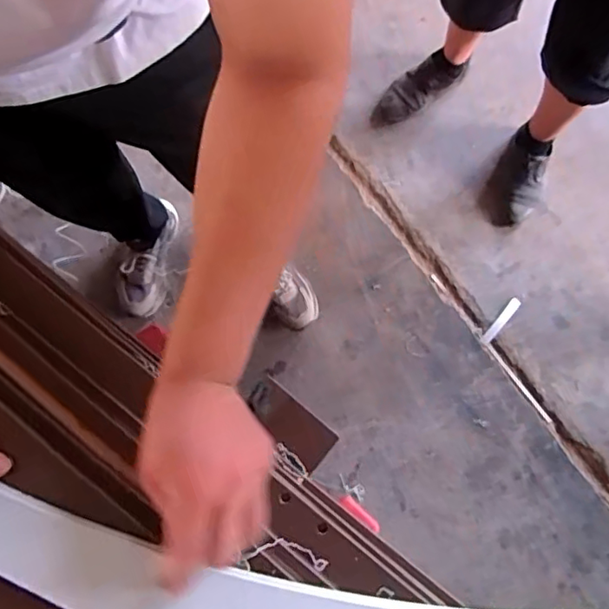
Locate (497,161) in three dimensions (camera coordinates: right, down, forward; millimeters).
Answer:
(501, -369, 1421)

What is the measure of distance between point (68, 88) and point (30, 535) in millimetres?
421

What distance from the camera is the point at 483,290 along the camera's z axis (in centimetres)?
137.8

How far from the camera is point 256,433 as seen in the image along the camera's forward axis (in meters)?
0.426

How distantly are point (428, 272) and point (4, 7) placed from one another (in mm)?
1169

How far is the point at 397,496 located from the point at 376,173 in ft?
2.573

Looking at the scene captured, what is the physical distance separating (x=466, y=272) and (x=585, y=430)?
453 mm

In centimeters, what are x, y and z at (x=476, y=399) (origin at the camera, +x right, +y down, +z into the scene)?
(41.0, 22.2, 132.4)

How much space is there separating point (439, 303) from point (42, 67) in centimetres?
103.4

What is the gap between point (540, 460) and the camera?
1293 millimetres

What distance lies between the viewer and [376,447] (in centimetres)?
131.2

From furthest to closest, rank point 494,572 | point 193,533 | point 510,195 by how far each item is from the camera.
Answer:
point 510,195 > point 494,572 > point 193,533

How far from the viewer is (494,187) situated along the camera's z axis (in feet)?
4.645

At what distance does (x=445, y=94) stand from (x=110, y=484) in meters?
1.364

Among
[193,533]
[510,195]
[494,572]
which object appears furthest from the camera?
[510,195]

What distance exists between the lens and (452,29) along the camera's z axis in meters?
1.300

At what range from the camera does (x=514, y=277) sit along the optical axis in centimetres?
137.7

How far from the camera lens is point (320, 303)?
4.464 ft

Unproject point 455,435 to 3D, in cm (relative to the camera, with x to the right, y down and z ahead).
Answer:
(35.7, 30.4, 131.3)

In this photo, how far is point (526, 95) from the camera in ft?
4.716

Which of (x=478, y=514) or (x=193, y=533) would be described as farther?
(x=478, y=514)

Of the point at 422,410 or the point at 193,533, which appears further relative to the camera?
the point at 422,410

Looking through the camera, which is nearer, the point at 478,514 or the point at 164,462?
the point at 164,462
